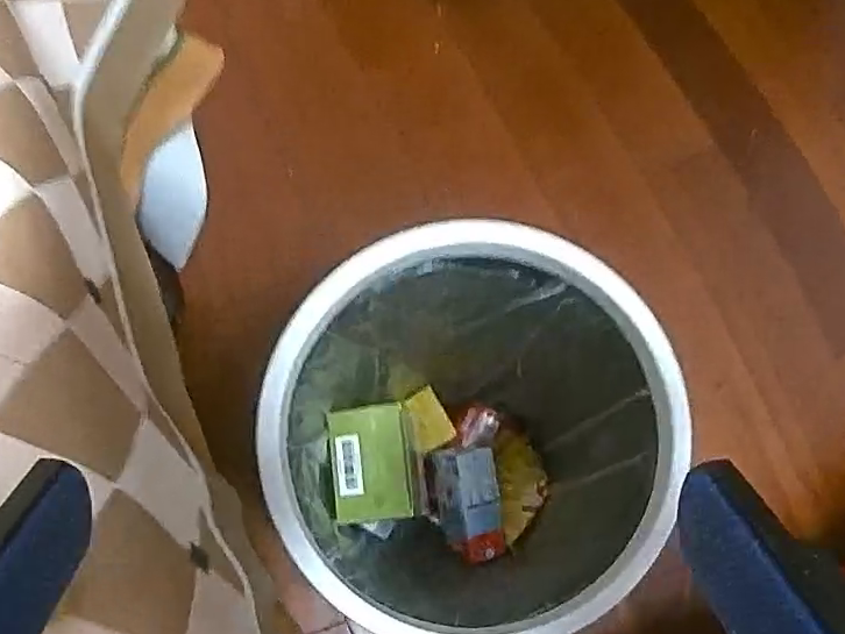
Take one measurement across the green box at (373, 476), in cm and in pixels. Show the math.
Actual span ≈ 8.6 cm
Endpoints: (368, 406), (377, 520)
Span in pixels = sqrt((377 - 368)^2 + (520 - 406)^2) = 114 px
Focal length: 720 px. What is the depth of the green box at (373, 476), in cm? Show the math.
Distance from the camera = focal length * actual span / span in pixels = 720 * 8.6 / 114 = 54.3 cm
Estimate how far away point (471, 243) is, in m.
0.417
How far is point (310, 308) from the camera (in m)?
0.396
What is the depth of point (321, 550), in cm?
36.8
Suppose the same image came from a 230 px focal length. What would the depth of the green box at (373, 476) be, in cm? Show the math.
Distance from the camera = focal length * actual span / span in pixels = 230 * 8.6 / 114 = 17.4 cm
